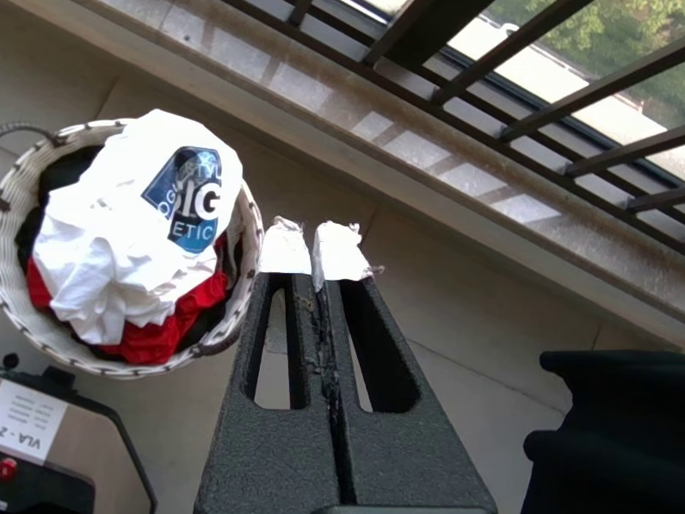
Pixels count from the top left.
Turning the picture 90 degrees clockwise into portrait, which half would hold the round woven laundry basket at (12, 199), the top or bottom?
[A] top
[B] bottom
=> A
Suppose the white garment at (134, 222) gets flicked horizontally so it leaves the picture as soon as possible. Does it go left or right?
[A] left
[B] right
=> A
